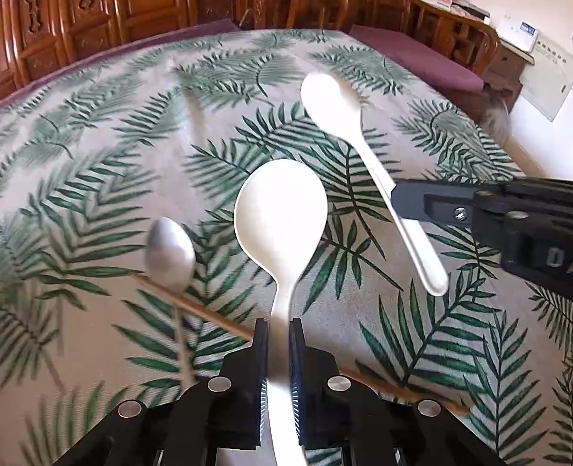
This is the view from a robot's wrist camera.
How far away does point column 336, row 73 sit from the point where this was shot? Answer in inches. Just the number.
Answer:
13.6
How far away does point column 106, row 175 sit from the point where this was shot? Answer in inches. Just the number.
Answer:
7.9
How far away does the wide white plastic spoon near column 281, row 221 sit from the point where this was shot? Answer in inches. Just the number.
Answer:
5.7
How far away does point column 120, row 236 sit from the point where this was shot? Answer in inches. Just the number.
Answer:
6.6
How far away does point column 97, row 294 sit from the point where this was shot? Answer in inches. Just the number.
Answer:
5.6
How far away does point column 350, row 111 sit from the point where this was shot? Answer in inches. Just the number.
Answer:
5.7
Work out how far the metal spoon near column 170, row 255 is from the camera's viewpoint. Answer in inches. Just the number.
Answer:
6.4
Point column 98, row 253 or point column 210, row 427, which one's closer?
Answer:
point column 210, row 427
